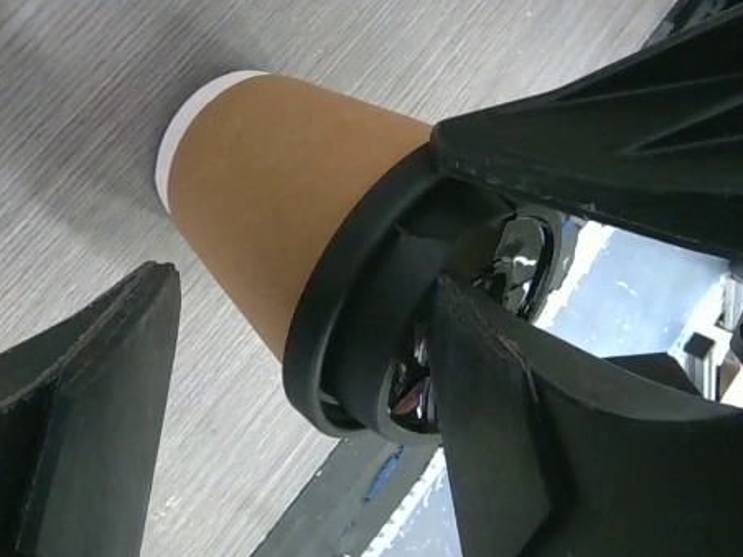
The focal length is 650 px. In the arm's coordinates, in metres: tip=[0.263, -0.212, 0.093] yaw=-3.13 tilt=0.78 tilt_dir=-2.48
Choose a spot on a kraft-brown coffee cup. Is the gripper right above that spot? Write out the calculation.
Kraft-brown coffee cup: at (269, 157)
Going straight down, the gripper lands at: (298, 277)
Gap right in the image ≈ 0.010 m, after correcting for the viewing angle (in raw pixels, the point is left of the landing spot)
Gap up in the image ≈ 0.019 m
Image right, in the arm's axes = (cos(yaw), sin(yaw)) = (cos(-3.13), sin(-3.13)) = (-1.000, -0.012)
Image up, in the arm's axes = (-sin(yaw), cos(yaw)) = (0.012, -1.000)
Move = gap right · image right + gap up · image up = 0.010 · (-1.000, -0.012) + 0.019 · (0.012, -1.000) = (-0.010, -0.019) m
Goal = tip + move = (0.263, -0.212) + (-0.010, -0.019) = (0.253, -0.231) m
Length of the move = √((-0.010)² + (-0.019)²) = 0.021 m
Lined up (within 0.02 m)? 0.021 ≥ 0.02, so no
